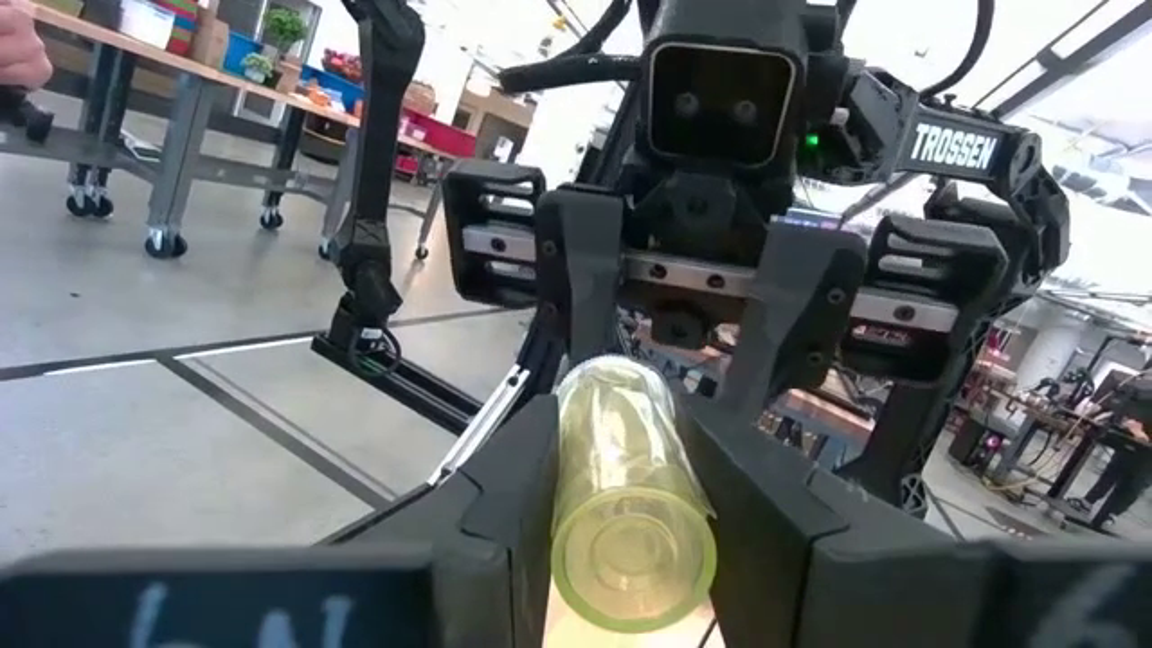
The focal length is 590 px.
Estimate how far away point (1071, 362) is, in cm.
481.5
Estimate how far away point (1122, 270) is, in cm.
454.1
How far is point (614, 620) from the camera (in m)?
0.081
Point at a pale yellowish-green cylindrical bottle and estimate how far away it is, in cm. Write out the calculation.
Pixel: (634, 546)
Edge pixels: (557, 495), (702, 495)
Span in the image = 702 - 557 = 145 px
Physical span ≈ 2.1 cm
Depth = focal length × physical span / span in the image = 590 × 2.1 / 145 = 8.5 cm
